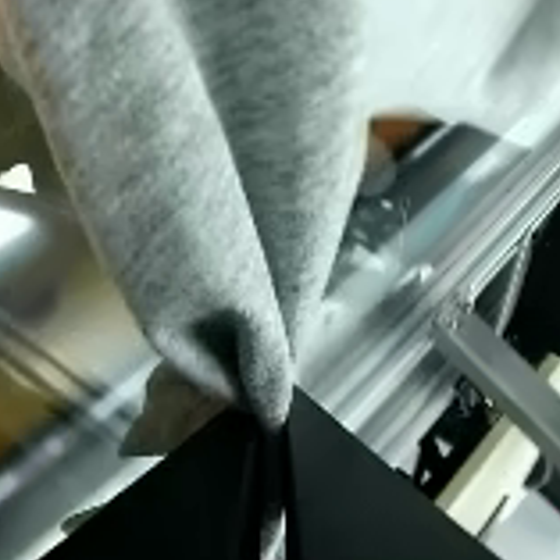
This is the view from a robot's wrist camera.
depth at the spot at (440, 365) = 62 cm
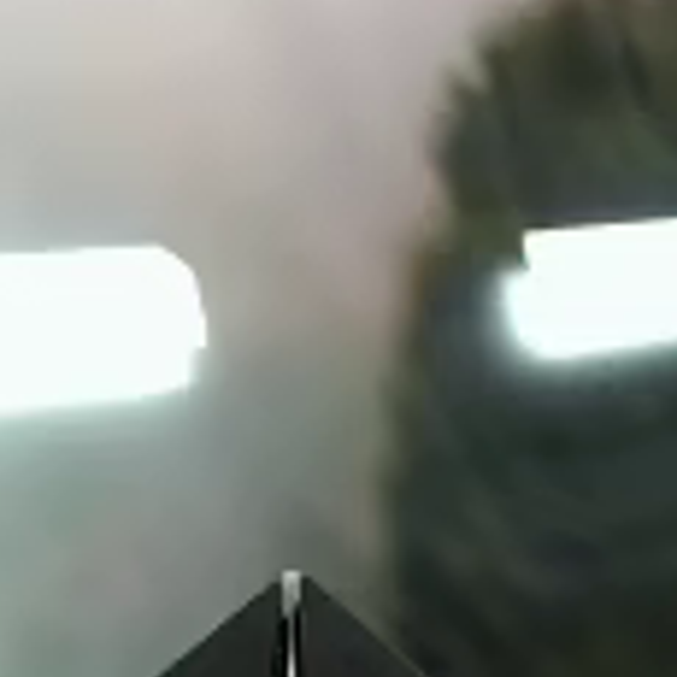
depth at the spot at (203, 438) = 46 cm
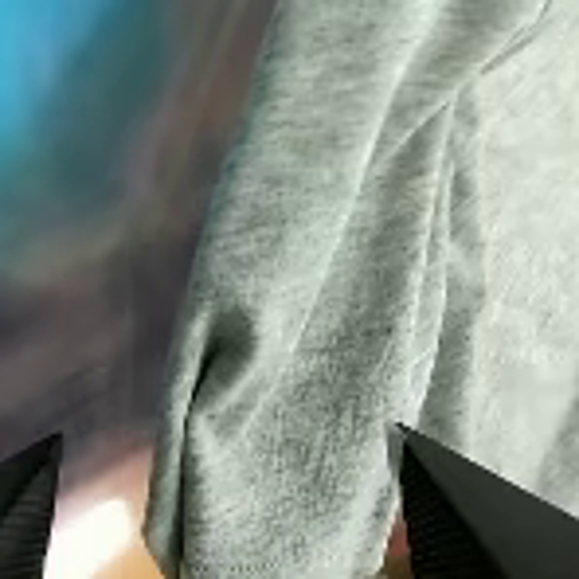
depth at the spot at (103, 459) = 19 cm
